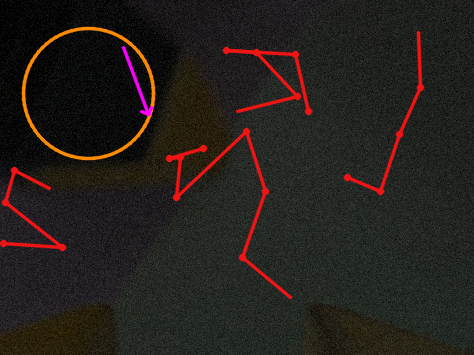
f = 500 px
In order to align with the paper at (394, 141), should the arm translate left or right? right
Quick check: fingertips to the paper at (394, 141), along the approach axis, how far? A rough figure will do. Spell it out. ten centimetres
